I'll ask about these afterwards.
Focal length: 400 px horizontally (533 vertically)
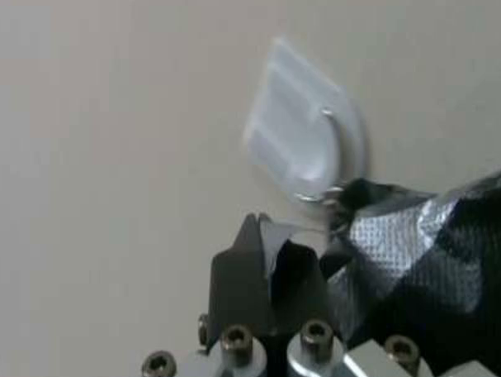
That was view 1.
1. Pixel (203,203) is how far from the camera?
19.9 centimeters
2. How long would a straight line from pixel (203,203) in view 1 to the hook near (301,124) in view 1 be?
6.8 centimeters
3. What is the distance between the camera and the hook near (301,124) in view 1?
15.1 centimeters
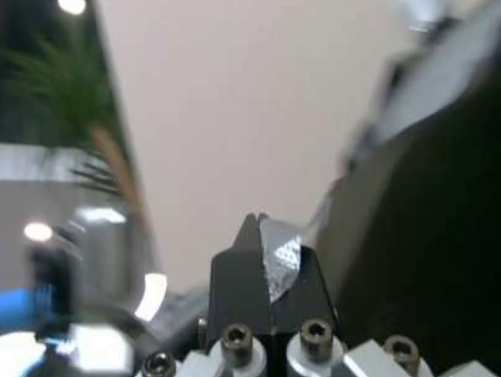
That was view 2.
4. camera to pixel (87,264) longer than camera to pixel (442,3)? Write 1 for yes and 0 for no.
0
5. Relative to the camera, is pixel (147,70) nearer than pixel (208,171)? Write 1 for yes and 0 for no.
0
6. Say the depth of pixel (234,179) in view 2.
60.1 centimeters
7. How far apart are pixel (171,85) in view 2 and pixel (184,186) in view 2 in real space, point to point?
16.0 centimeters
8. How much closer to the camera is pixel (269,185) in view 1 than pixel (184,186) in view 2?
56.1 centimeters
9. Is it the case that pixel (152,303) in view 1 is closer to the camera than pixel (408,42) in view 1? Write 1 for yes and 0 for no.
0
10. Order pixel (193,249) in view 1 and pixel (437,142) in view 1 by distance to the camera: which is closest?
pixel (437,142) in view 1
